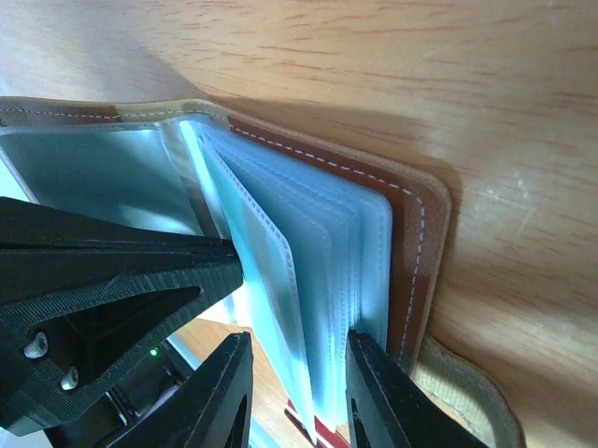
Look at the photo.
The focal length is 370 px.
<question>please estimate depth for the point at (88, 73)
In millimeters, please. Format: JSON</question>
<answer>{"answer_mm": 165}</answer>
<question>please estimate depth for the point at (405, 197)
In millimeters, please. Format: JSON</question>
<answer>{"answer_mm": 67}</answer>
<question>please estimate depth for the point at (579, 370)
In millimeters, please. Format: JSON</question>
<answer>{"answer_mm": 60}</answer>
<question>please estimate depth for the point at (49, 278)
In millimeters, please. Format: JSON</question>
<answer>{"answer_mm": 96}</answer>
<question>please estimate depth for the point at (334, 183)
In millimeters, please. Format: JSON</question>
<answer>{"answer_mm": 75}</answer>
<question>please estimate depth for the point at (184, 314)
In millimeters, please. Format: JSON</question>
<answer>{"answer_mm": 127}</answer>
